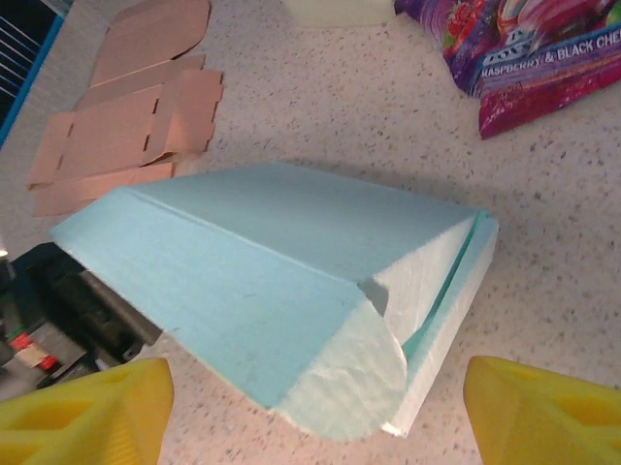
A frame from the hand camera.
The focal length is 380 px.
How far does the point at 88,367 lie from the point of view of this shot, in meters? roughly 0.16 m
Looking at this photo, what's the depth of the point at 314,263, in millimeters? roughly 110 mm
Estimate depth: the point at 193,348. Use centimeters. roughly 10 cm
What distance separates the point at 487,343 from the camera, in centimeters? roughly 20 cm
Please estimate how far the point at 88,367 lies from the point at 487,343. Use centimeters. roughly 19 cm
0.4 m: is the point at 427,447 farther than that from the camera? no
